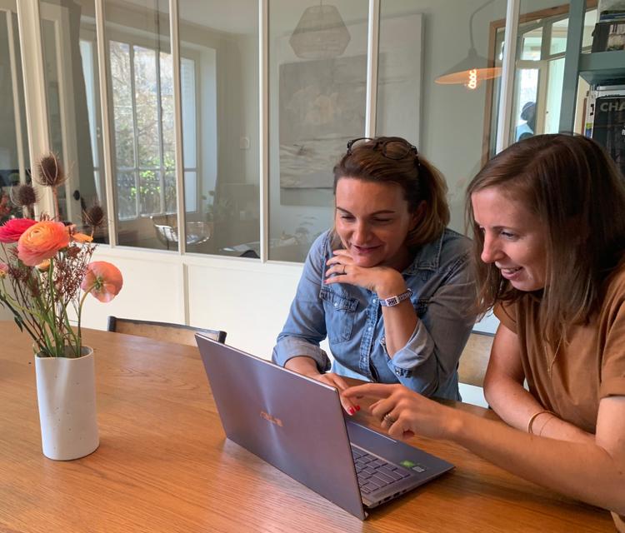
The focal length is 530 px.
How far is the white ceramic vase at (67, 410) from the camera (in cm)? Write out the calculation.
Edges: (64, 357), (70, 460)
True span ≈ 18.4 cm
Span in pixels = √((70 − 64)² + (460 − 357)²) = 103 px
Distance = focal length × true span ÷ span in pixels = 530 × 18.4 ÷ 103 = 94.7 cm
